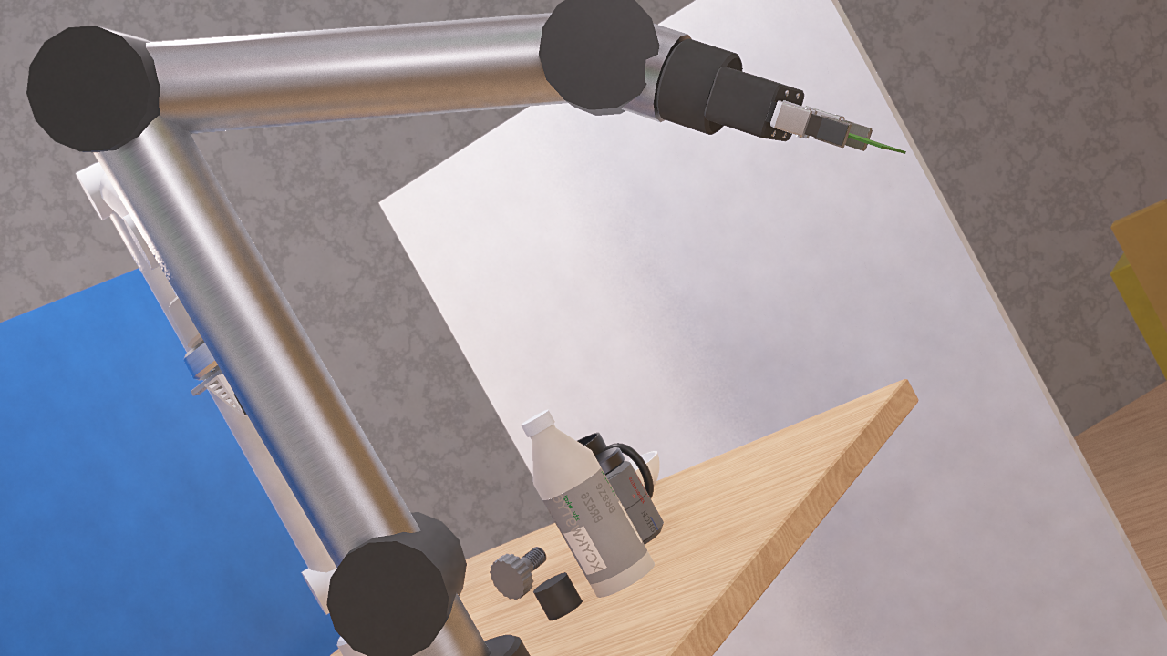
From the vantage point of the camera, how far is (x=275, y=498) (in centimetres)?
168.6

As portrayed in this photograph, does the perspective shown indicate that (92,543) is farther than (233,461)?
No

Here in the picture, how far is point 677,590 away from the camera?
50.63 inches

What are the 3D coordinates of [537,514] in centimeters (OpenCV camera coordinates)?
(-12.6, 50.8, 407.6)

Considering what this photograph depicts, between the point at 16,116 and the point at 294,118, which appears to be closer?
the point at 294,118

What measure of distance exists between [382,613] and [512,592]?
397 mm

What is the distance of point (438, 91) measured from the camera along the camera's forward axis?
124.5cm

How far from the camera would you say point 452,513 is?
4.042 meters

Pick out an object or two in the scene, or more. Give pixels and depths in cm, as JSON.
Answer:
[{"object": "cylinder", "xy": [557, 596], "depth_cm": 141.6}, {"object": "bolt", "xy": [516, 572], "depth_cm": 158.1}]

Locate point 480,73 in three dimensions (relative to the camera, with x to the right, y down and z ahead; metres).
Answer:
(-0.086, -0.212, 1.242)

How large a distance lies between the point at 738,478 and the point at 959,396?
1.587 ft

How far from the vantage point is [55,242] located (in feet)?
12.799

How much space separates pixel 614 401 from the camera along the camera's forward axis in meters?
2.202

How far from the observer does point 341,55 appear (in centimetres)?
122.7

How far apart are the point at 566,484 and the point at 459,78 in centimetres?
39.1

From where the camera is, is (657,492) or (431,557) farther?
(657,492)

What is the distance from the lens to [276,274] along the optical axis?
3985mm

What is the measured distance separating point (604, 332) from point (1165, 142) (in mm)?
2820
